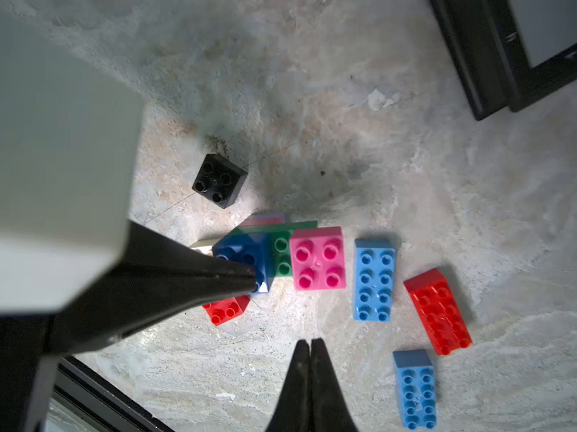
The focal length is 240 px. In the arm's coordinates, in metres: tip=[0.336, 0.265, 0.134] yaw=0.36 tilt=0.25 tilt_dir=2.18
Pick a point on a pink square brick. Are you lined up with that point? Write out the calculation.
Pink square brick: at (316, 245)
Going straight down, the gripper lands at: (312, 285)
Offset right in the image ≈ 0.002 m
Offset up in the image ≈ 0.023 m
Image right, in the arm's axes = (cos(yaw), sin(yaw)) = (cos(0.36), sin(0.36)) = (0.936, 0.352)
Image up, in the arm's axes = (-sin(yaw), cos(yaw)) = (-0.352, 0.936)
Move = offset right * image right + offset up * image up = 0.002 * (0.936, 0.352) + 0.023 * (-0.352, 0.936) = (-0.006, 0.022) m
Target = tip + move = (0.336, 0.265) + (-0.006, 0.022) = (0.330, 0.287) m
Length of the move = sqrt((-0.006)^2 + 0.022^2) = 0.023 m
Lined up (within 0.02 m)? 0.023 >= 0.02, so no
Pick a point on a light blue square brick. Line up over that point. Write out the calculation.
Light blue square brick: at (376, 254)
Going straight down, the gripper lands at: (312, 285)
Offset right in the image ≈ 0.050 m
Offset up in the image ≈ -0.004 m
Image right, in the arm's axes = (cos(yaw), sin(yaw)) = (cos(0.36), sin(0.36)) = (0.936, 0.352)
Image up, in the arm's axes = (-sin(yaw), cos(yaw)) = (-0.352, 0.936)
Move = offset right * image right + offset up * image up = 0.050 * (0.936, 0.352) + (-0.004) * (-0.352, 0.936) = (0.048, 0.014) m
Target = tip + move = (0.336, 0.265) + (0.048, 0.014) = (0.384, 0.279) m
Length of the move = sqrt(0.048^2 + 0.014^2) = 0.050 m
Lined up already (within 0.02 m)? 0.050 >= 0.02, so no
